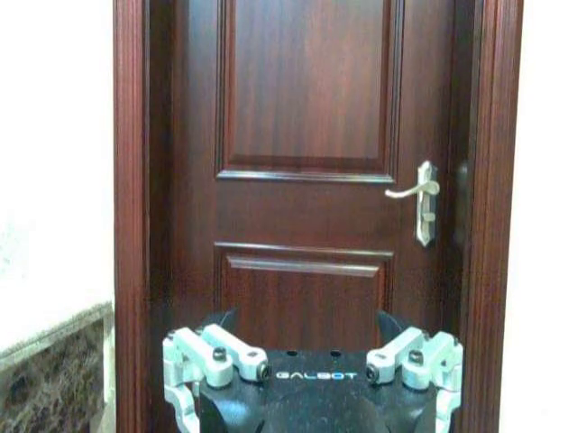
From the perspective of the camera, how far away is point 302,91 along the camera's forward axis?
2.323ft

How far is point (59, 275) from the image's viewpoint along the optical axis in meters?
0.663

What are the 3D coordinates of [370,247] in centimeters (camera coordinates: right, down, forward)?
(18.3, 5.0, 70.5)

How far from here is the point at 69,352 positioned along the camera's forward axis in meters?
0.572

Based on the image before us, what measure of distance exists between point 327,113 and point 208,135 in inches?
11.74

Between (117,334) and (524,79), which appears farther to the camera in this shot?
(117,334)

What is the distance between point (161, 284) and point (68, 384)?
224mm

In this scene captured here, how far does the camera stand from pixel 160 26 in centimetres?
67.6

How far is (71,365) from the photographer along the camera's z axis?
576mm

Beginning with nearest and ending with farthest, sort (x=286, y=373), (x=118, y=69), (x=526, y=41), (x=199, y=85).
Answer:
(x=286, y=373)
(x=526, y=41)
(x=118, y=69)
(x=199, y=85)

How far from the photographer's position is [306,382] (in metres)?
0.125

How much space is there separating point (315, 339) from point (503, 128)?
1.719 feet

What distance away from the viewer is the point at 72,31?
66.0 centimetres

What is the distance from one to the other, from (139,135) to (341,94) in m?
0.463

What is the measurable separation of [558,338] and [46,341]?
94.6 centimetres

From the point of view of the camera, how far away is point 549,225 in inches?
22.47

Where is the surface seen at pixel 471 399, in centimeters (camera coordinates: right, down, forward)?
(35.5, 27.0, 58.4)

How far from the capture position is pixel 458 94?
25.09 inches

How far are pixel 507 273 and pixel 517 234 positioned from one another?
6.6 centimetres

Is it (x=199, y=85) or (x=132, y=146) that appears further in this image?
(x=199, y=85)

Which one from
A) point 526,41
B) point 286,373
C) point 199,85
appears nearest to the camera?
point 286,373

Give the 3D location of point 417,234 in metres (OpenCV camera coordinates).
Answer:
(0.290, 0.027, 0.685)

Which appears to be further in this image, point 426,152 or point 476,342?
point 426,152
